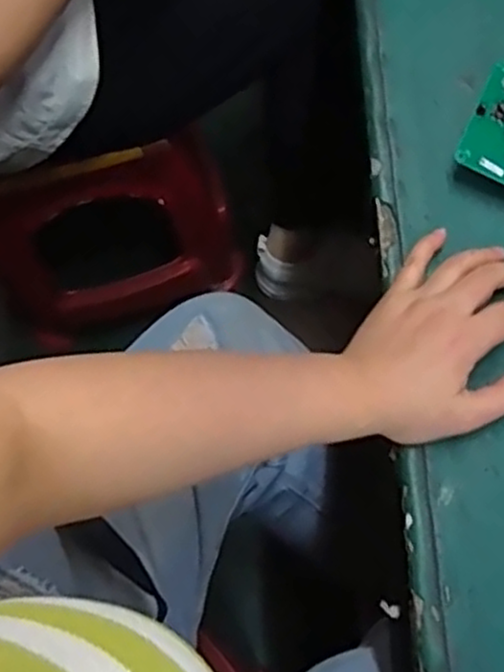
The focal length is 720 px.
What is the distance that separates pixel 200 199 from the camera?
1074 millimetres

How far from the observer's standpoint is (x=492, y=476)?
458 millimetres

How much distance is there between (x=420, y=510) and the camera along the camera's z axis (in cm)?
45.5

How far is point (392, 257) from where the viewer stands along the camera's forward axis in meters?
0.503

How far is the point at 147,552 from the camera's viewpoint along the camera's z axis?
59.7 centimetres

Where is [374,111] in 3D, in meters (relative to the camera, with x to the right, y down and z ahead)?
(0.095, -0.175, 0.539)

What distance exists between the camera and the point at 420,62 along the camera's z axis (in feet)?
1.825

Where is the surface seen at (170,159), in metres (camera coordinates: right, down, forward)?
(-0.095, -0.211, 0.843)

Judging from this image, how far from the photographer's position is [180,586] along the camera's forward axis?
0.608 m

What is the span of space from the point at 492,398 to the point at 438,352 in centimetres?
4.6

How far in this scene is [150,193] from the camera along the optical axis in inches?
36.60

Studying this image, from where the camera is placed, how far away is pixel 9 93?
0.649 metres

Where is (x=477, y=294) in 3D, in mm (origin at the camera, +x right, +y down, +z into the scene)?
(146, -28, 457)
